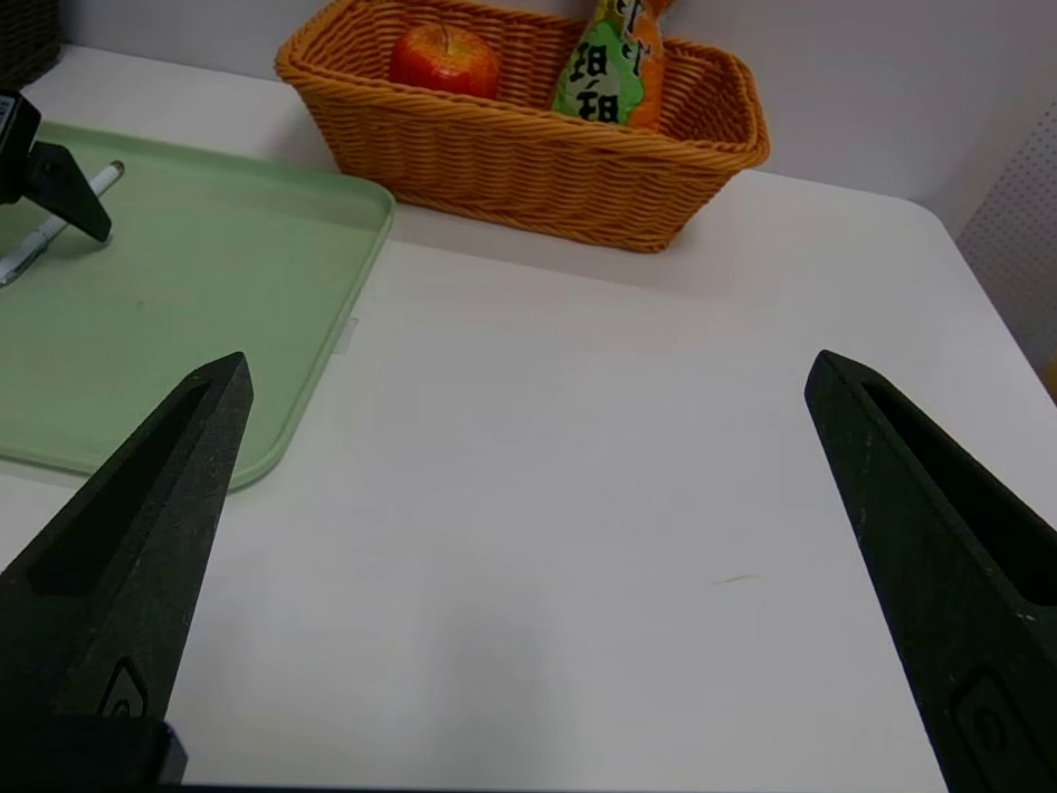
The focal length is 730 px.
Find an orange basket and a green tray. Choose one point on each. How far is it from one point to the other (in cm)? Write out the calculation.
Orange basket: pixel (489, 160), depth ~ 43.4 cm
Green tray: pixel (24, 372), depth ~ 32.8 cm
Difference across the image ~ 25.3 cm
Depth difference = 43.4 - 32.8 = 10.6 cm
Total distance = sqrt(difference across the image**2 + depth difference**2) = sqrt(25.3**2 + 10.6**2) = 27.4 cm
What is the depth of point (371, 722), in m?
0.24
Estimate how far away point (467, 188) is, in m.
0.46
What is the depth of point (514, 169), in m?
0.44
